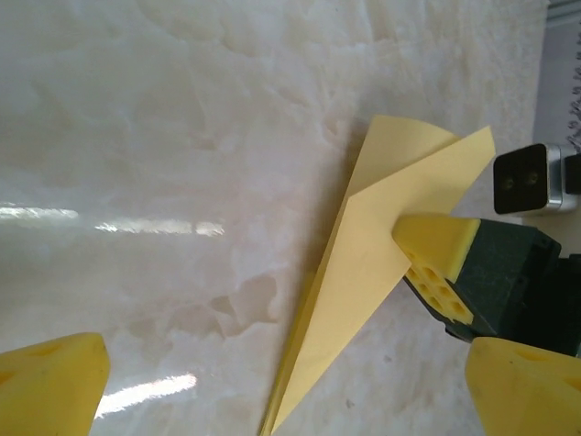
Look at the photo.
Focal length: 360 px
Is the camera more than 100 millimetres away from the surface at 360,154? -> Yes
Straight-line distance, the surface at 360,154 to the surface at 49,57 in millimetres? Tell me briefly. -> The distance is about 149 millimetres.
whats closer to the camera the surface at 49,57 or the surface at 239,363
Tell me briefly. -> That's the surface at 49,57.
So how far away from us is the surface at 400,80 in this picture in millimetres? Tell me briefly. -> Close to 262 millimetres.
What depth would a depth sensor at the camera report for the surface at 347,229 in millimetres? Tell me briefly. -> The camera is 186 millimetres from the surface at 347,229.
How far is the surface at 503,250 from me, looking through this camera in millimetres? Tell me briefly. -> 168 millimetres or so.
